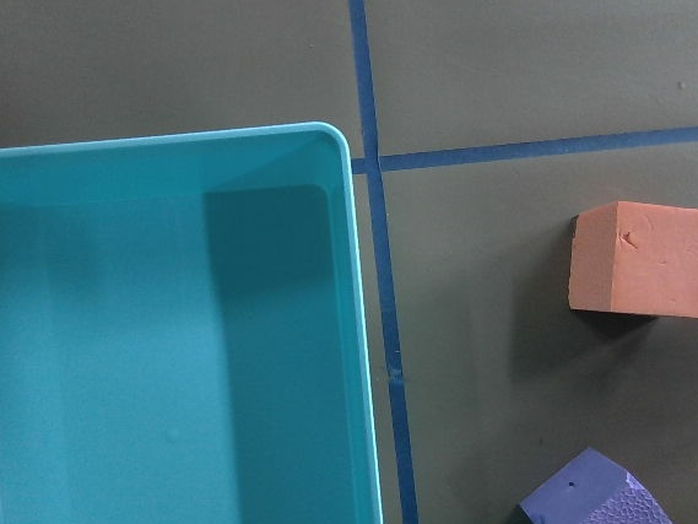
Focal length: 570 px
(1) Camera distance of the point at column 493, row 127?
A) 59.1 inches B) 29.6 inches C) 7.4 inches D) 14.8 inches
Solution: D
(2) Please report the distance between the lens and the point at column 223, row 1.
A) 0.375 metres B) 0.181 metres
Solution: A
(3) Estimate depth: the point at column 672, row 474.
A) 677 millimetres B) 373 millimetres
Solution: B
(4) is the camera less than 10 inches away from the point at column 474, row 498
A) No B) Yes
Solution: A
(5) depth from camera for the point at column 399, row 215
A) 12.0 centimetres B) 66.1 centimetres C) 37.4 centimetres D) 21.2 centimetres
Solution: C
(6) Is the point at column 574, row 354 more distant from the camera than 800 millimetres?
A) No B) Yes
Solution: A
